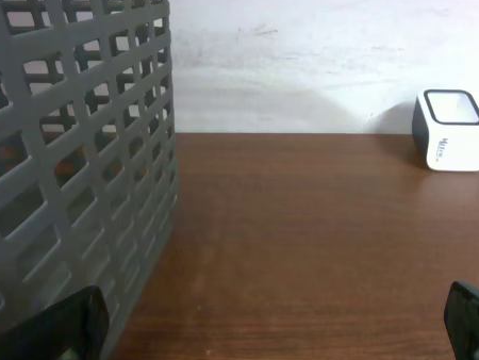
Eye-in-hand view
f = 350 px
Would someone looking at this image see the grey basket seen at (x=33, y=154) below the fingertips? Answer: No.
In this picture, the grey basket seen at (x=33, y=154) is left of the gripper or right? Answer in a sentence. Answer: Relative to the gripper, the grey basket is on the left.
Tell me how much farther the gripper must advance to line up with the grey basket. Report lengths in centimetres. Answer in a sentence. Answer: Projected onto the approach axis, the distance from the fingertips to the grey basket comes to 6.4 cm.
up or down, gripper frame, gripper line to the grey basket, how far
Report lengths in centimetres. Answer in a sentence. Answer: To line the gripper up with the grey basket in its own frame, it must move 1.8 cm up.
